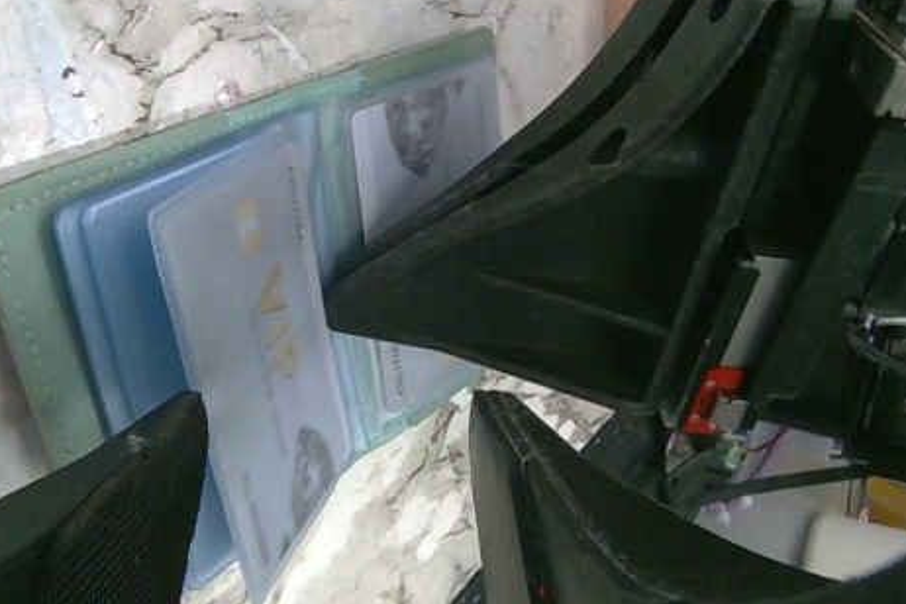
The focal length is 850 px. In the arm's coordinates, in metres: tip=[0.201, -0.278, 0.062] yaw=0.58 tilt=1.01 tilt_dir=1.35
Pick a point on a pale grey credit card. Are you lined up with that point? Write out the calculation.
Pale grey credit card: pixel (234, 228)
Going straight down, the gripper lands at: (195, 362)
Error right in the image ≈ 0.013 m
Error up in the image ≈ 0.026 m
Image right, in the arm's axes = (cos(yaw), sin(yaw)) = (cos(0.58), sin(0.58)) = (0.836, 0.548)
Image up, in the arm's axes = (-sin(yaw), cos(yaw)) = (-0.548, 0.836)
Move = error right × image right + error up × image up = 0.013 × (0.836, 0.548) + 0.026 × (-0.548, 0.836) = (-0.003, 0.029) m
Target = tip + move = (0.201, -0.278) + (-0.003, 0.029) = (0.198, -0.249) m
Length of the move = √((-0.003)² + 0.029²) = 0.029 m
Lined up (within 0.02 m)? 0.029 ≥ 0.02, so no
